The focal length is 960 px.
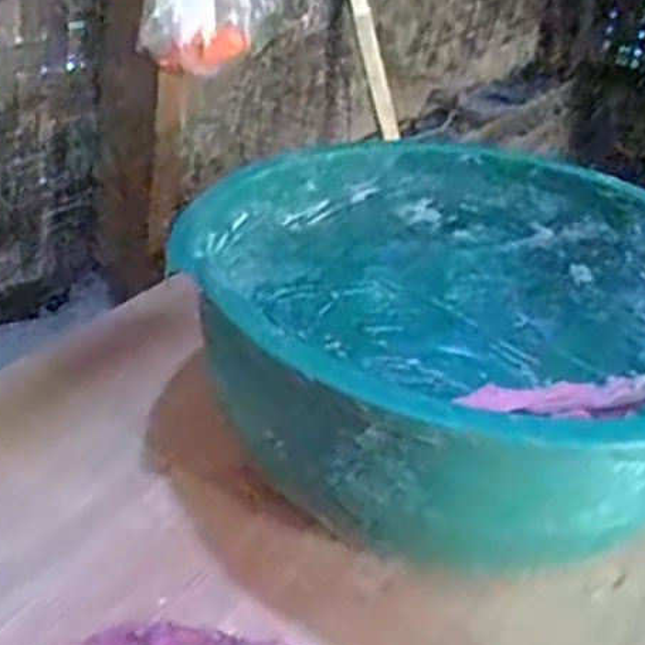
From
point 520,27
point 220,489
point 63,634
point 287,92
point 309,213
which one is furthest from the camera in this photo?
point 520,27

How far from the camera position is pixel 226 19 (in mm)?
1013

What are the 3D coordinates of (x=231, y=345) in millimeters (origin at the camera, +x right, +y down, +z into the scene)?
(-64, 16, 671)

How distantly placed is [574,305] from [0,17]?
66.1cm

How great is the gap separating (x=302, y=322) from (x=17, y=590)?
376mm

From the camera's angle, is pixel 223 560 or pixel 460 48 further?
pixel 460 48

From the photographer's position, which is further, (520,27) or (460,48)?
(520,27)

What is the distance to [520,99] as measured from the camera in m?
2.050

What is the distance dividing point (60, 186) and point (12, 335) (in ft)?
0.627

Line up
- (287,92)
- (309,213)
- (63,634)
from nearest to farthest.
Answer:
(63,634), (309,213), (287,92)

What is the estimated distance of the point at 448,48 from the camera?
1810mm

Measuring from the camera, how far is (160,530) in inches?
29.40

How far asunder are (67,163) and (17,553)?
1.785 feet

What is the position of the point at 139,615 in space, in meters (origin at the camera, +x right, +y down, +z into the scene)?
(-0.131, 0.208, 0.694)

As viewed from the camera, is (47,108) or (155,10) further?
(47,108)

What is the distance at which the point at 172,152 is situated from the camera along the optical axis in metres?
1.232

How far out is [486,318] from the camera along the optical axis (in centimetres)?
100.1

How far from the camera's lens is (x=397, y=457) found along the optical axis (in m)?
0.627

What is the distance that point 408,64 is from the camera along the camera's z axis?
5.705 feet

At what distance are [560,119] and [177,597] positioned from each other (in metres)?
1.639

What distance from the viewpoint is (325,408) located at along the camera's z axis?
62.9 centimetres

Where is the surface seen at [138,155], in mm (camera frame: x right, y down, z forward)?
(-229, -208, 1166)

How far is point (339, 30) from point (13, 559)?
1.014 meters
